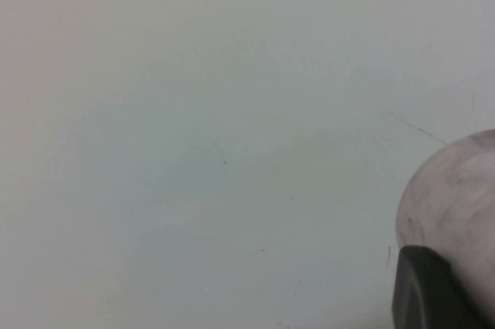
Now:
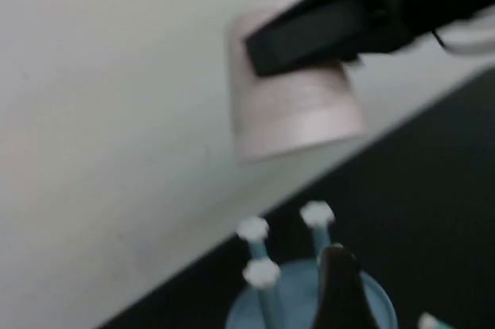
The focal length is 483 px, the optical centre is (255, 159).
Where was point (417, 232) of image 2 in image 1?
out of view
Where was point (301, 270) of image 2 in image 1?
out of view
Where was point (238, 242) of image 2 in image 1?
out of view
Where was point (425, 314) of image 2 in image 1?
out of view
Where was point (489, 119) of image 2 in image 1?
out of view
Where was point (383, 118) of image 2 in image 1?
out of view
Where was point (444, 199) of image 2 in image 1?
out of view
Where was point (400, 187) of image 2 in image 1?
out of view
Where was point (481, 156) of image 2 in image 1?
out of view
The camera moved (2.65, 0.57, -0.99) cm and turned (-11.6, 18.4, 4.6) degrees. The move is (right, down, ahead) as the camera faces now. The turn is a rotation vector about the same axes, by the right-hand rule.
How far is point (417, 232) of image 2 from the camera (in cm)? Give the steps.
Match in image 1: out of view, so can't triangulate
Depth ≈ 67.4 cm
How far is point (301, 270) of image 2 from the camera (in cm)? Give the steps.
Match in image 1: out of view, so can't triangulate
Depth ≈ 64.5 cm
